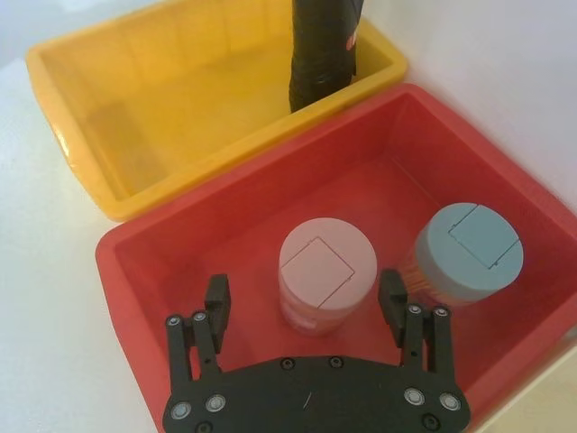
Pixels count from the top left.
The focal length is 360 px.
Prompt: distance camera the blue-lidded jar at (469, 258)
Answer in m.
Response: 0.177

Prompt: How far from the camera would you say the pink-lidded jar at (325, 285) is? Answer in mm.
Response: 170

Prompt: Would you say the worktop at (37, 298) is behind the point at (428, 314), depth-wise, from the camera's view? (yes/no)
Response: yes

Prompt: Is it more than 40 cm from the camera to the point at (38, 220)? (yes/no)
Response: no

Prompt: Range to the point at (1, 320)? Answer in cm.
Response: 24.2

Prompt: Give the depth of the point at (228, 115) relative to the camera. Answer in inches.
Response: 12.8

